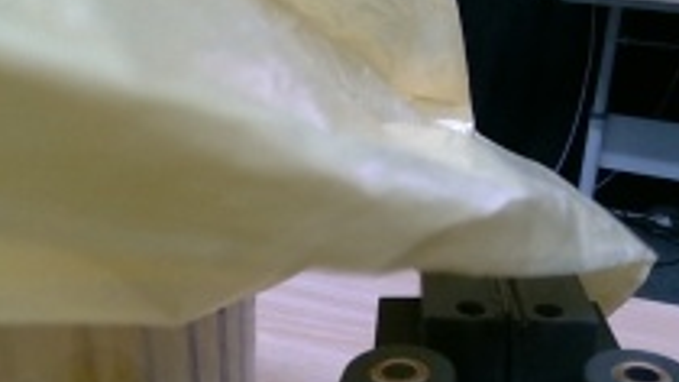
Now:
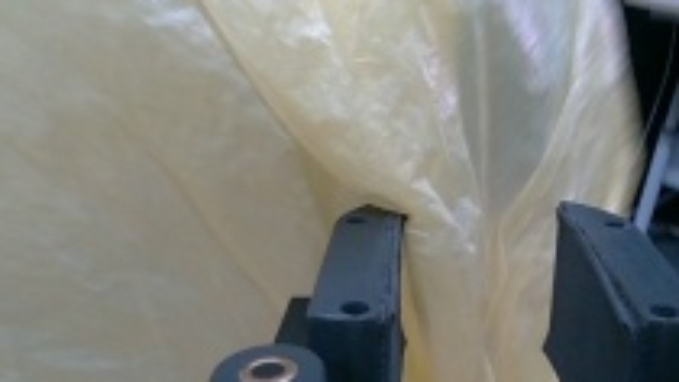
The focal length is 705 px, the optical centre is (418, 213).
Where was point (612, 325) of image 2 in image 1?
on the gripper
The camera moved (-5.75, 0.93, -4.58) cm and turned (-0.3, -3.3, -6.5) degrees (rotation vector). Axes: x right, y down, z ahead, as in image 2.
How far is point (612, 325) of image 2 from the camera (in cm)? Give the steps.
In image 1: it moves with the camera, so can't triangulate
Depth ≈ 8.0 cm
